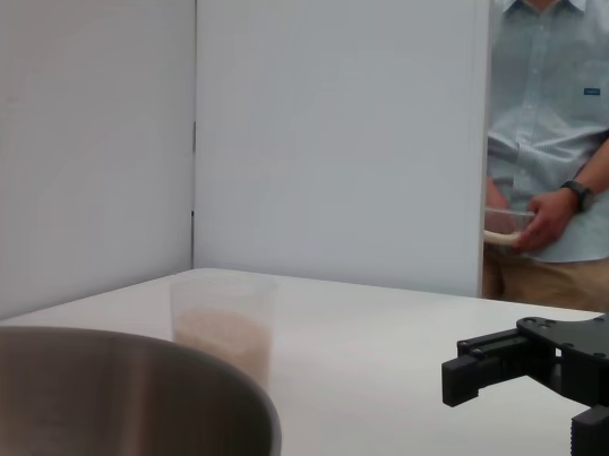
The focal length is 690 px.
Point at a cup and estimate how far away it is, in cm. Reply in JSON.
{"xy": [222, 311], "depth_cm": 40.4}
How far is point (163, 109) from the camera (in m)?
0.89
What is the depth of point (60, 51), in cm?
72.1
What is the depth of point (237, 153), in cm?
93.4
